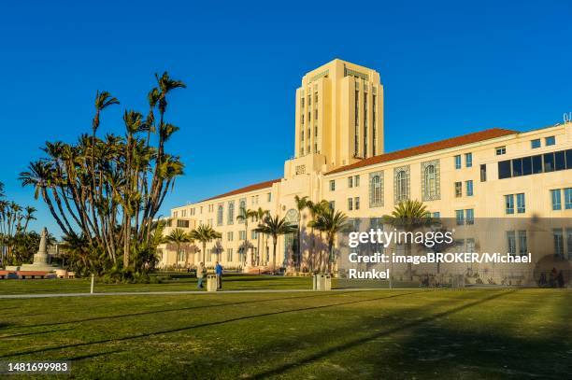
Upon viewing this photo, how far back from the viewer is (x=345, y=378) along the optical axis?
8141mm

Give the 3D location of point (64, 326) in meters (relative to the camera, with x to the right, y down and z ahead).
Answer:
(-6.07, 3.75, 13.50)

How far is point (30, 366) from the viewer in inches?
339

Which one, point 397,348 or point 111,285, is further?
point 111,285

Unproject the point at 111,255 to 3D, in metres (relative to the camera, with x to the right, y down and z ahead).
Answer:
(-14.33, 5.38, 40.41)

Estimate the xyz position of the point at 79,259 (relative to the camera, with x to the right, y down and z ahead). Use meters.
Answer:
(-20.48, 6.87, 48.84)

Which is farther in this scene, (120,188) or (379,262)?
(379,262)

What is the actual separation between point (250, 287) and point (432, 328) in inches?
918

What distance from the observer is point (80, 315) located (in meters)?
16.2

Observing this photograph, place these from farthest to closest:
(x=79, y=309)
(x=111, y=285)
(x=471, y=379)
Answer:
(x=111, y=285) → (x=79, y=309) → (x=471, y=379)

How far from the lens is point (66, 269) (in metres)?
52.8

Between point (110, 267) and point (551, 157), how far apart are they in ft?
133

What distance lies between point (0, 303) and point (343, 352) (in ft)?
53.0

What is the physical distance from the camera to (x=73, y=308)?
1834cm

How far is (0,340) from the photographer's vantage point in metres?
11.2

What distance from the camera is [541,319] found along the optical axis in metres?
16.7

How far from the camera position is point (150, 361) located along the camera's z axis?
9.16 metres

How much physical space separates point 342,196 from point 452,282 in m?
33.0

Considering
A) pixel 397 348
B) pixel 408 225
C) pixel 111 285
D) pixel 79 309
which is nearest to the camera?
pixel 397 348

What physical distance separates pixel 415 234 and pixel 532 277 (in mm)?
15109

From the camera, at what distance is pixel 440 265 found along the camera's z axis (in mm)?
54844

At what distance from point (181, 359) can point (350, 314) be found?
961 cm

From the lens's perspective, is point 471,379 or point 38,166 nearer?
point 471,379
